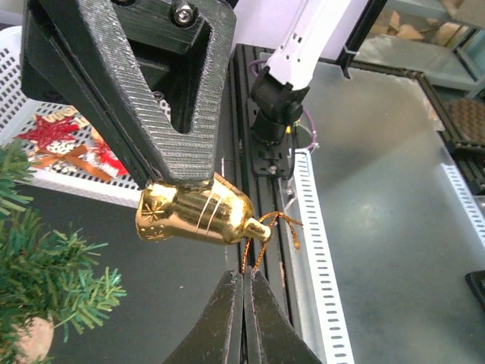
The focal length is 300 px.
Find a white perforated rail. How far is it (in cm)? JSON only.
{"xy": [314, 251], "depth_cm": 48.4}
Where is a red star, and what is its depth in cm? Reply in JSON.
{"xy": [42, 131], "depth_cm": 48.4}
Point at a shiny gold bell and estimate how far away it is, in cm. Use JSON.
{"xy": [198, 214], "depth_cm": 8.4}
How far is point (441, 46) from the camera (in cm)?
268.0
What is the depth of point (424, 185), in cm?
62.7
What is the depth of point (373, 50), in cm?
234.8
